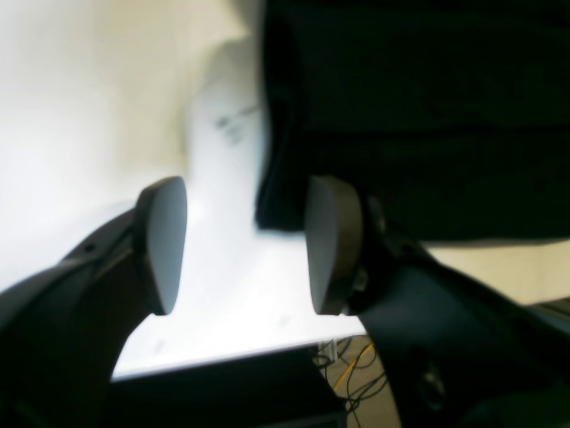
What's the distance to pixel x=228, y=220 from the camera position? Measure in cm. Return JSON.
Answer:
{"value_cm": 13.5}
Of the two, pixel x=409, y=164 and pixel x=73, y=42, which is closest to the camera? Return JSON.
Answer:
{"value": "pixel x=73, y=42"}
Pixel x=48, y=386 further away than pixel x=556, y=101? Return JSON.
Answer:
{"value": false}
